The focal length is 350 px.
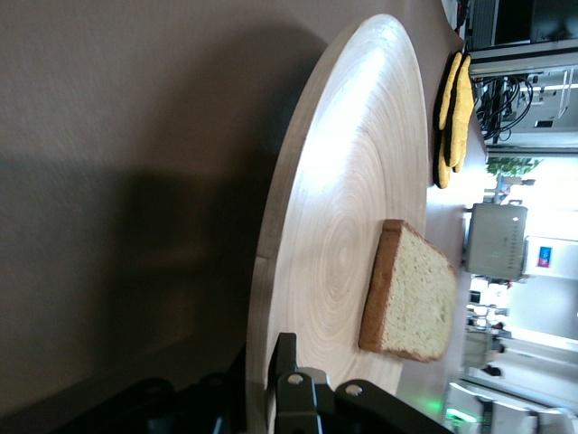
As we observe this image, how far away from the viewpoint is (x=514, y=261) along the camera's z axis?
1117 mm

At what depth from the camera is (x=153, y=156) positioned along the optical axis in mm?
129

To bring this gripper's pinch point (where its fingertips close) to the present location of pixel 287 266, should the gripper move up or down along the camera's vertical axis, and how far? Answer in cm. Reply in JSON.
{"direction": "up", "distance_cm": 3.9}

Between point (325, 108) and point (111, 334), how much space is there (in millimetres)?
137

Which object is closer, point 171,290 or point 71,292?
point 71,292

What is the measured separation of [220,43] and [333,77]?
5.1cm

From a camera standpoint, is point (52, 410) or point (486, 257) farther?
point (486, 257)

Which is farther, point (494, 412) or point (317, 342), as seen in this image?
point (494, 412)

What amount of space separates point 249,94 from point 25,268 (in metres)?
0.119

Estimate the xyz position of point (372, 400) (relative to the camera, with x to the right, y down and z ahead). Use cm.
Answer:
(2.4, 5.4, 10.4)

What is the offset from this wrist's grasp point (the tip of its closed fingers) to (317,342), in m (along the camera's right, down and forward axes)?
(0.026, 0.013, 0.051)

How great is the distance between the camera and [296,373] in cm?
12.1

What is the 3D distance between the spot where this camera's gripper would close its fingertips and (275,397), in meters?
0.049

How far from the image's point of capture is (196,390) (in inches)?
4.48

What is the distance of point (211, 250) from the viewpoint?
6.31 inches

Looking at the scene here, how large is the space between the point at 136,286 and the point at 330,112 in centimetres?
13.1

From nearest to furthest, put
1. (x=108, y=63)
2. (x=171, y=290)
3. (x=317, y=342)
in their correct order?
(x=108, y=63), (x=171, y=290), (x=317, y=342)

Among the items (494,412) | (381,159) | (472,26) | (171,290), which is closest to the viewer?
(171,290)

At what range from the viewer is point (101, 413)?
101 mm

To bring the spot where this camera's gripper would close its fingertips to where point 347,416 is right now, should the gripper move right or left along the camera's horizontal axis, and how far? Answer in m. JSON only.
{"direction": "right", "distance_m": 0.027}

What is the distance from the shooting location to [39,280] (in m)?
0.100

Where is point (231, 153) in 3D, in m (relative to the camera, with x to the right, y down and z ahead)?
(-0.028, -0.032, 0.165)

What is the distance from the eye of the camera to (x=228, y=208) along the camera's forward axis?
0.168 metres

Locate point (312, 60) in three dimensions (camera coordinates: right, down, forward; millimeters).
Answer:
(13, -101, 218)

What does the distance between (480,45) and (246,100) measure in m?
0.810

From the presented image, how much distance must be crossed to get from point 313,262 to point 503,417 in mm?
1253

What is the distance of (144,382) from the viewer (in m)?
0.114
